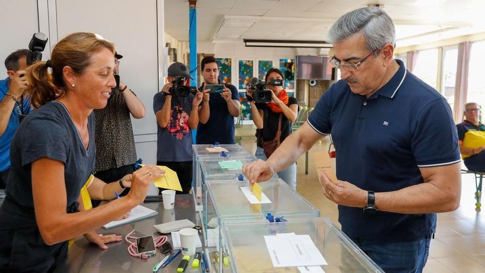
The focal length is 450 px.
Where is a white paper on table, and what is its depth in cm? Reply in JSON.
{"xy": [293, 251], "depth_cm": 120.4}
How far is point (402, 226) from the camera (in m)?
1.54
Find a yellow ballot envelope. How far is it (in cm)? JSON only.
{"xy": [167, 179], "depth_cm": 159.5}
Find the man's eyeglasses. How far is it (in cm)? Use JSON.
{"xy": [350, 64], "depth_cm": 154.2}
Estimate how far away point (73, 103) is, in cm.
152.0
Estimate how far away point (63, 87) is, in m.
1.52
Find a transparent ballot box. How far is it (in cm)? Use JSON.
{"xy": [243, 209], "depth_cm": 146.8}
